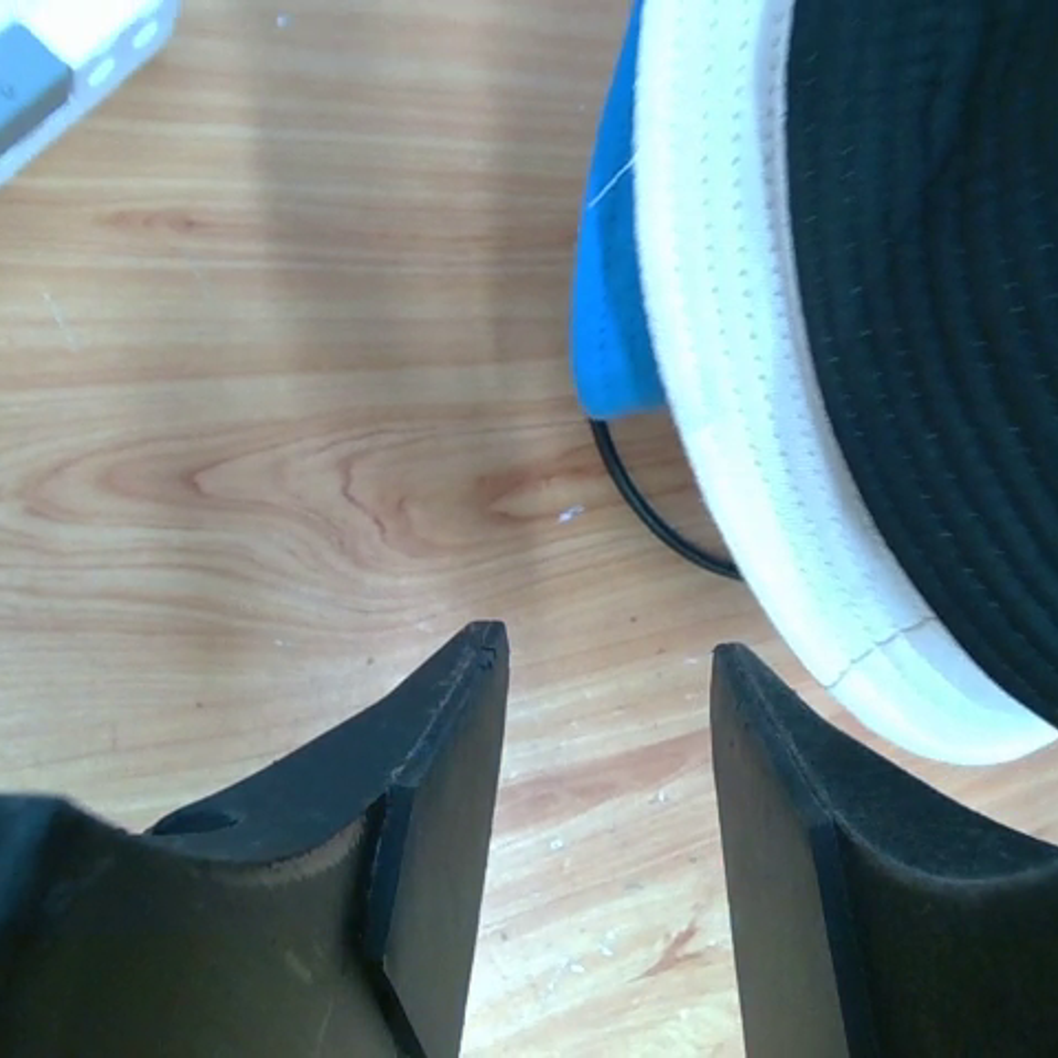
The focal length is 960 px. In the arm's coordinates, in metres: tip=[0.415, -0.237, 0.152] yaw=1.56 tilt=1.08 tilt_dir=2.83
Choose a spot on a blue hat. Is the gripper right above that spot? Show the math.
Blue hat: pixel (613, 265)
Spot straight below the gripper: (373, 652)
Gap right in the image ≈ 0.012 m
Gap up in the image ≈ 0.075 m
Image right, in the arm's axes = (cos(yaw), sin(yaw)) = (cos(1.56), sin(1.56)) = (0.011, 1.000)
Image up, in the arm's axes = (-sin(yaw), cos(yaw)) = (-1.000, 0.011)
Move = gap right × image right + gap up × image up = 0.012 × (0.011, 1.000) + 0.075 × (-1.000, 0.011) = (-0.075, 0.013) m
Target = tip + move = (0.415, -0.237) + (-0.075, 0.013) = (0.340, -0.224) m
Distance to move = √((-0.075)² + 0.013²) = 0.076 m
Lined up (within 0.02 m)? 0.076 ≥ 0.02, so no
